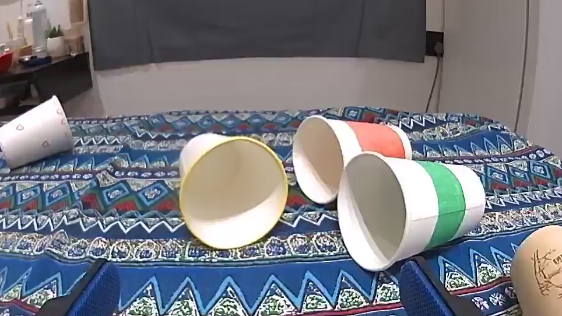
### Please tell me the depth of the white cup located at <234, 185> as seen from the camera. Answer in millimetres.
Looks like 245 millimetres.

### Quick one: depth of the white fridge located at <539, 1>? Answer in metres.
0.551 metres from the camera.

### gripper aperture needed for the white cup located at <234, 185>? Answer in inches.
Something like 2.9 inches.

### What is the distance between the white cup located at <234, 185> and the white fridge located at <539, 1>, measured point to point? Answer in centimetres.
approx 80.9 centimetres

